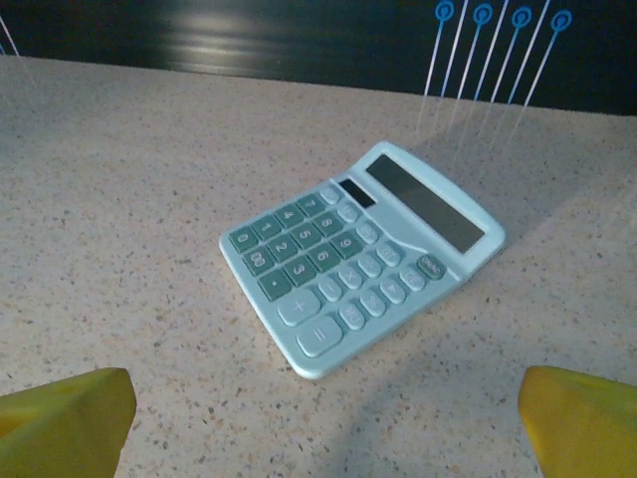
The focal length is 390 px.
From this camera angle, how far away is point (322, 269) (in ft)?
0.749

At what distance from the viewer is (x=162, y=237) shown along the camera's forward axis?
27.1cm

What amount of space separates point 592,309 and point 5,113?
52.9cm

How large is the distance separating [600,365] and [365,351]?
0.429 ft

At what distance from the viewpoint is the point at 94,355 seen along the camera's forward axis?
209 mm

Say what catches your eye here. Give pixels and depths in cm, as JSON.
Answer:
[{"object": "pale blue calculator", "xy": [361, 254], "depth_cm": 23.7}]

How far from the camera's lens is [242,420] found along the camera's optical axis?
0.188 m

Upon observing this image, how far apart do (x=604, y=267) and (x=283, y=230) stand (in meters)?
0.221

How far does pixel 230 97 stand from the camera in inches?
16.42

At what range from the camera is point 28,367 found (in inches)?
7.98

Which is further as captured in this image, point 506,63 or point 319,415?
point 506,63

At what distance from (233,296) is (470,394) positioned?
0.472ft

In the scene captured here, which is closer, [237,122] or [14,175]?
[14,175]

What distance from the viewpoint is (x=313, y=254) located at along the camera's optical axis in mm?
237

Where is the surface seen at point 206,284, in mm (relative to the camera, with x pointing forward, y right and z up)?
(245, -71, -26)

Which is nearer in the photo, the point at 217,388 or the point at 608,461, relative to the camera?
the point at 608,461

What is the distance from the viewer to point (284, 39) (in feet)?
1.376

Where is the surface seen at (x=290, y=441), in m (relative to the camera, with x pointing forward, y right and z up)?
(0.182, -0.014, -0.093)
